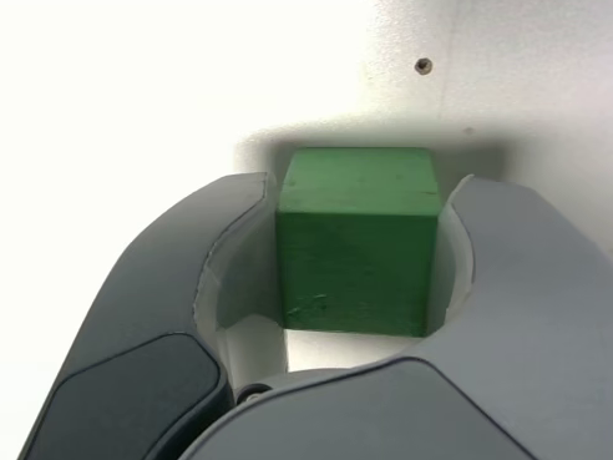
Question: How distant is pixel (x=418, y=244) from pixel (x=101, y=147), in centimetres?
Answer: 10.1 centimetres

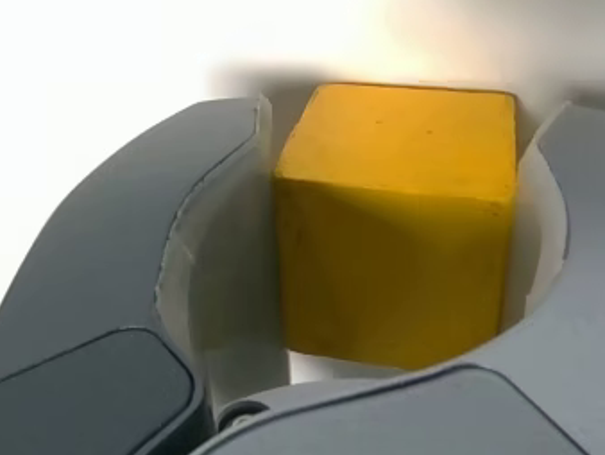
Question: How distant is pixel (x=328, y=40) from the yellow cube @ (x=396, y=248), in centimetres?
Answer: 5.2 centimetres

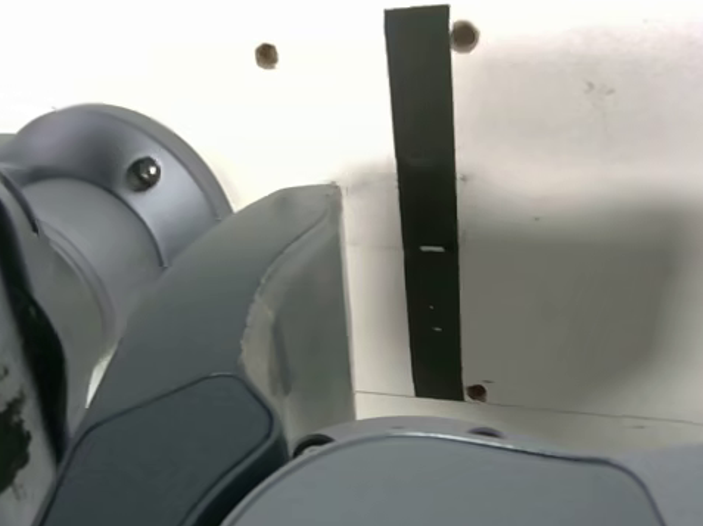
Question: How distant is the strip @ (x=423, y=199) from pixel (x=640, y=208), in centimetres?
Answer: 6.8 centimetres

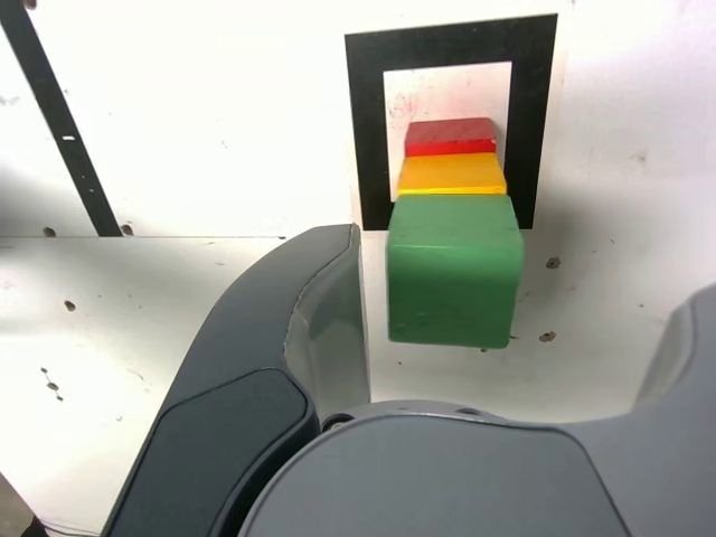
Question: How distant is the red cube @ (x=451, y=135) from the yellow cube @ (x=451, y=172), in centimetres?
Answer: 3.5 centimetres

